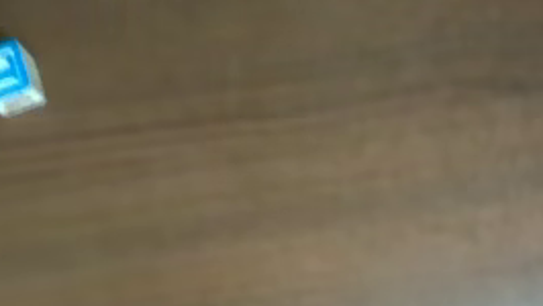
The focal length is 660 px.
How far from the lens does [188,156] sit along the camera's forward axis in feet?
1.323

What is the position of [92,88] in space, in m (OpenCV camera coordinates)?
(-0.111, -0.040, 0.408)

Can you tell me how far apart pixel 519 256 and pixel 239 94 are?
19.2 centimetres

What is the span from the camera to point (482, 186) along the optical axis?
1.343 ft

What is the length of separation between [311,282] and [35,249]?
0.551 feet

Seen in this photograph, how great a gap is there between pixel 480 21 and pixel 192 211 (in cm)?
21.0

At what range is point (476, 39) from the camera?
0.425m

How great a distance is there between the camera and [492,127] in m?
0.416

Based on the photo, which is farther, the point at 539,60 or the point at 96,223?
the point at 539,60

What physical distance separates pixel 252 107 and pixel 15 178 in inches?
5.99

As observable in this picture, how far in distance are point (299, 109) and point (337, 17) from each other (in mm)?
62

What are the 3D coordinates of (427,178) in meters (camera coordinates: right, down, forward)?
(0.092, 0.016, 0.408)

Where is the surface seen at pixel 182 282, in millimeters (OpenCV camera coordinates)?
(-54, 78, 389)

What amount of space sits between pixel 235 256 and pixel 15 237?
13.5 centimetres

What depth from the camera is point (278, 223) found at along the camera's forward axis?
1.309 ft

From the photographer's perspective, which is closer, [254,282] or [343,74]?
[254,282]

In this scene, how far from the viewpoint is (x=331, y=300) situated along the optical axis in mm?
392

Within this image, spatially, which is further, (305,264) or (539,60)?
(539,60)

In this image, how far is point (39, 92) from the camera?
39.4 cm

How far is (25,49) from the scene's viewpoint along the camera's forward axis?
16.14 inches

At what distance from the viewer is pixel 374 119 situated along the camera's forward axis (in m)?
0.413
